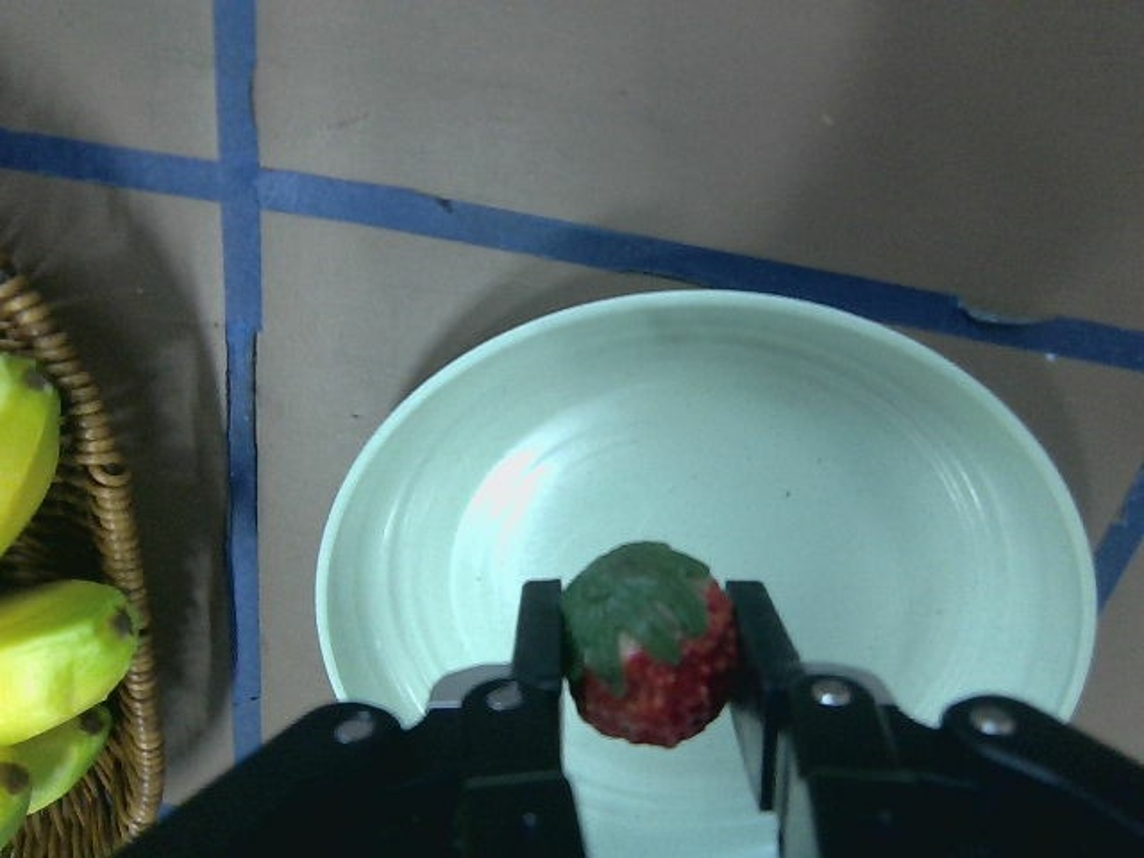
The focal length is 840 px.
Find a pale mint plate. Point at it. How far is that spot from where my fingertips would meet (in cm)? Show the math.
Where the fingertips would meet: at (645, 630), depth ~ 15.9 cm
Pale mint plate: at (783, 438), depth ~ 20.9 cm
Ahead = object depth - fingertip depth = 20.9 - 15.9 = 5.0 cm
Right of the fingertips ~ 3.8 cm
Down from the fingertips ~ -3.6 cm
Straight-line distance = sqrt(ahead**2 + right**2 + down**2) = sqrt(5.0**2 + 3.8**2 + (-3.6)**2) = 7.2 cm
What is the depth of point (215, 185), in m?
0.202
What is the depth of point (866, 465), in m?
0.210
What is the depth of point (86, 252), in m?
0.213
